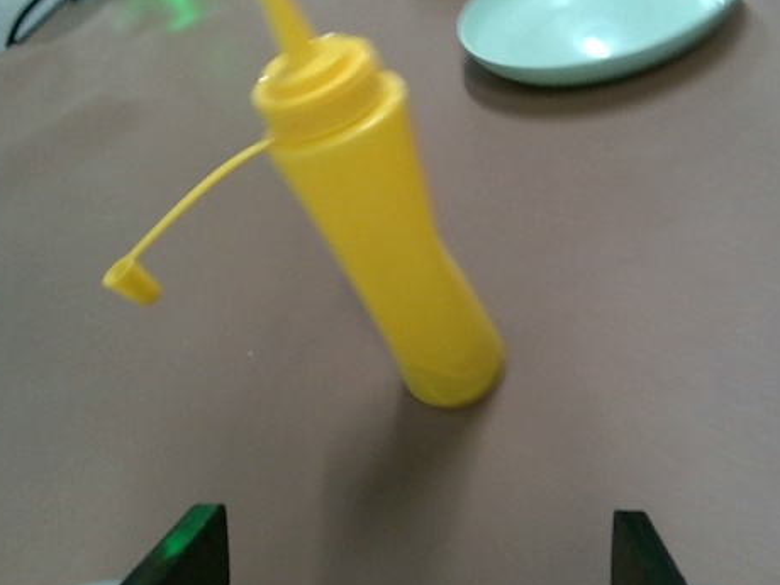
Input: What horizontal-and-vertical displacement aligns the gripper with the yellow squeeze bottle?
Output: left by 0.027 m; up by 0.106 m
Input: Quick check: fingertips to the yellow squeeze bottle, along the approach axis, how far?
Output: 0.036 m
